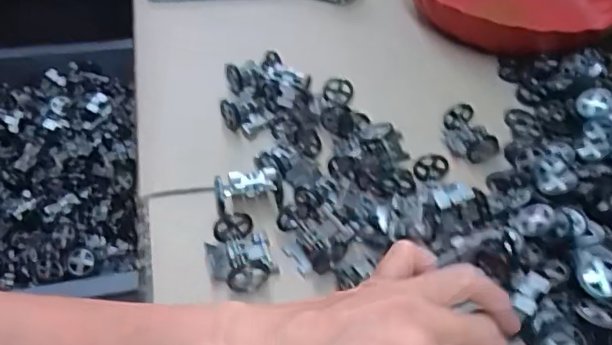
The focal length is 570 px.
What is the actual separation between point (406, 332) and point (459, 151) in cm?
26.2

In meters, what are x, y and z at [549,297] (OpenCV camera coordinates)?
(0.153, 0.079, 0.361)

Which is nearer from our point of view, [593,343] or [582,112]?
[593,343]

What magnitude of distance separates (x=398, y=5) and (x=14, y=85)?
495 millimetres

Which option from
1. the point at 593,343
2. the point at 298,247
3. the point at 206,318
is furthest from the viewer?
the point at 298,247

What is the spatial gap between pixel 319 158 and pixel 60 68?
45.0 cm

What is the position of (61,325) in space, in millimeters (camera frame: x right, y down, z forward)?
(-124, 78, 291)

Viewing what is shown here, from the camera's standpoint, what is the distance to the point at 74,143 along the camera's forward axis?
651 mm

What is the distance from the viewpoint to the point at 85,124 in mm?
657

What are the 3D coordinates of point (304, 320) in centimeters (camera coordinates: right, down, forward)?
(-0.1, 6.9, 26.7)

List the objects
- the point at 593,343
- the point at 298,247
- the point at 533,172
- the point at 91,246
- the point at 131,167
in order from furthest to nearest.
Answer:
the point at 131,167
the point at 91,246
the point at 533,172
the point at 298,247
the point at 593,343

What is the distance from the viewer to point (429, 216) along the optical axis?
0.40m

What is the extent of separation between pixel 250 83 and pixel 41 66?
37.0 cm

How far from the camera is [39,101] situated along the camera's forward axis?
2.316 ft

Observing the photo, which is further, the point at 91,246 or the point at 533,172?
the point at 91,246

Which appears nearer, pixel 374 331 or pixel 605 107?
pixel 374 331

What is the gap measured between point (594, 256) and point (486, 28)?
28.1 cm

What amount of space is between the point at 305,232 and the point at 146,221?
4.63 inches

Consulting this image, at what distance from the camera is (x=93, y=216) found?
0.61 meters

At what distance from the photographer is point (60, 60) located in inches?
30.01

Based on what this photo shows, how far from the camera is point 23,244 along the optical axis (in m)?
0.55

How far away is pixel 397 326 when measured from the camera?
0.25 m

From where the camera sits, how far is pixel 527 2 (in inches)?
27.31
